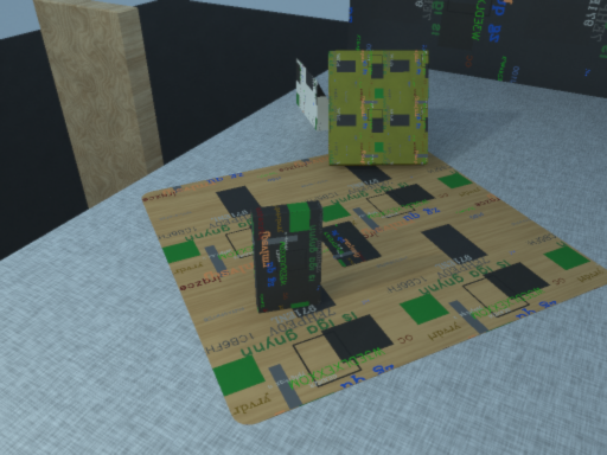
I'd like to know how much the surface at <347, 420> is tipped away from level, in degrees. 0
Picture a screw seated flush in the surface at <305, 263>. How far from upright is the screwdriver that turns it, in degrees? 90
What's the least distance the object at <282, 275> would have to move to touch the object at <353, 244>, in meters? 0.060
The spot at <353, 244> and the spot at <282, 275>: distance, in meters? 0.154
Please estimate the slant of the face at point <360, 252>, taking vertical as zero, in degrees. 90
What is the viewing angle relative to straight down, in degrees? 56
